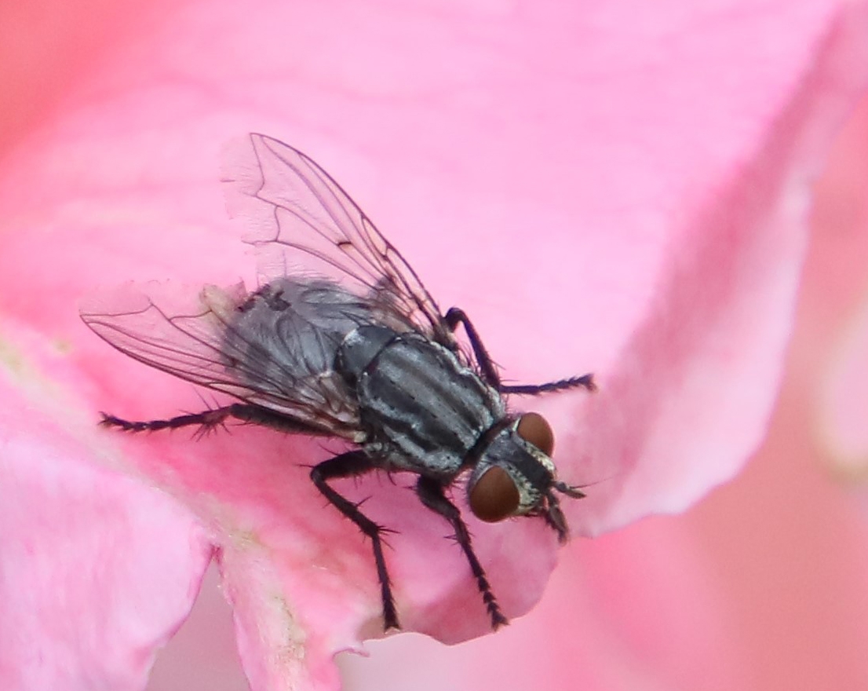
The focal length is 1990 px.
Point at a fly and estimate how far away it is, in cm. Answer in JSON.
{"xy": [348, 363], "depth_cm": 5.1}
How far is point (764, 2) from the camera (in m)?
0.05
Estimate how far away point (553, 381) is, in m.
0.04
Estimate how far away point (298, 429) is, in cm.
4.9
